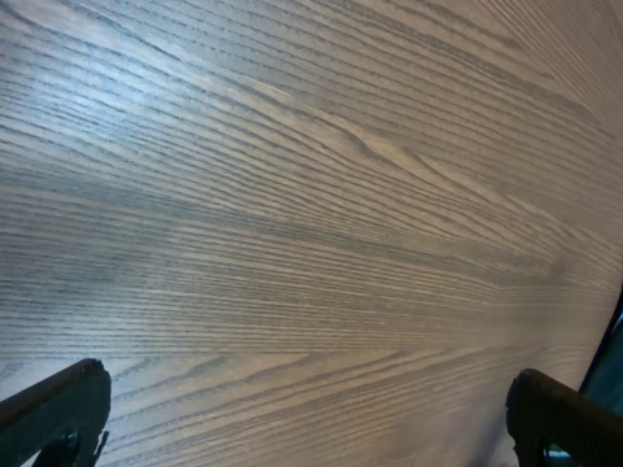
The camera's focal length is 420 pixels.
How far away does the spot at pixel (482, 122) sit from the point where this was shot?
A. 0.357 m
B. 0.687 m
A

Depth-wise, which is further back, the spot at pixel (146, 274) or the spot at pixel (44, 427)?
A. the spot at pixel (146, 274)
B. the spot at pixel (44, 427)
A

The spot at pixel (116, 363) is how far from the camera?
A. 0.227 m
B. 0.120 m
A

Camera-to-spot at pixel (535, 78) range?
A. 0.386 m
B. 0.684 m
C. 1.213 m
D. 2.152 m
A

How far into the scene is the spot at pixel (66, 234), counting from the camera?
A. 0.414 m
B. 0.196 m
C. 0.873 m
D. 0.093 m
B

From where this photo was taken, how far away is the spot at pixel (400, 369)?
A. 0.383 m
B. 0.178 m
A

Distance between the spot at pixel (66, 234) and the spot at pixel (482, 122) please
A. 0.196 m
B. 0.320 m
B

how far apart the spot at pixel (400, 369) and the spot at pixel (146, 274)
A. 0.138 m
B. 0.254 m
B

